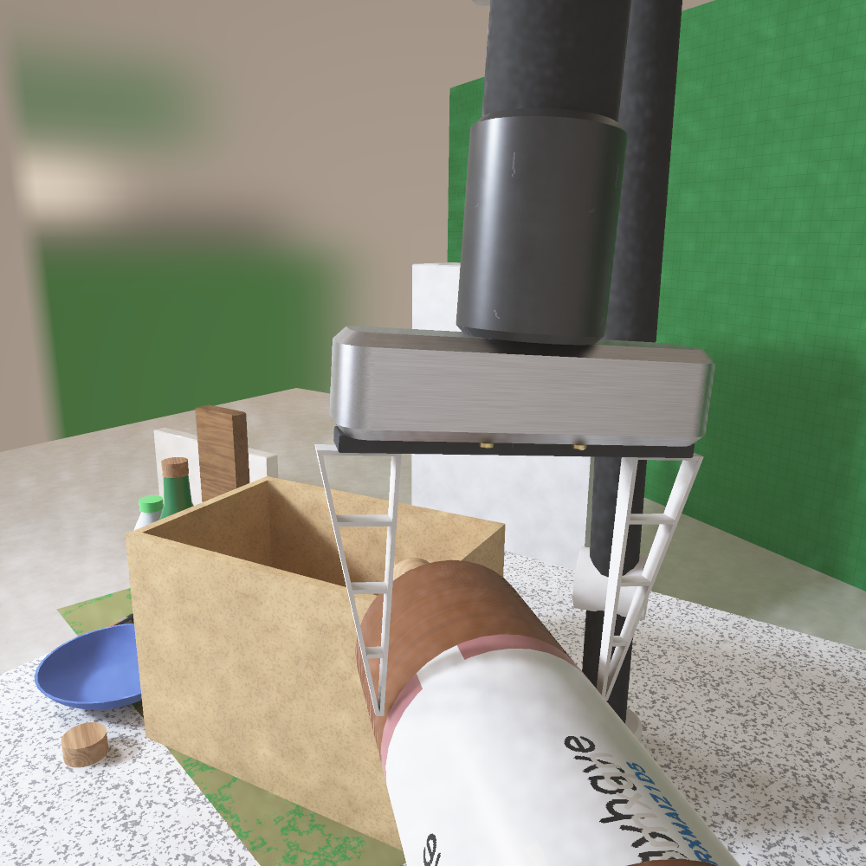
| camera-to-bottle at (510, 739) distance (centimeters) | 22.5 |
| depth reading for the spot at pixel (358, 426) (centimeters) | 23.8 |
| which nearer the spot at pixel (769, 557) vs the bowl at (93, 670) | bowl at (93, 670) |
